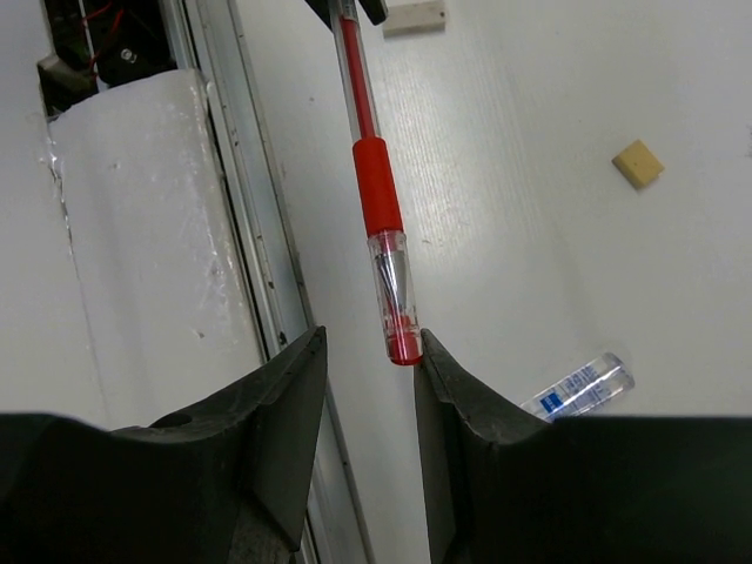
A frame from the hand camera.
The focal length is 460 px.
Q1. Where along the depth axis is the paler eraser block located at (636, 161), counting from the camera? Tell me briefly.
A1. It's roughly 36.5 centimeters from the lens.

Q2. Not the length, the width: how wide is the paler eraser block located at (636, 161)? Tell me briefly.
A2. About 3.4 centimeters across.

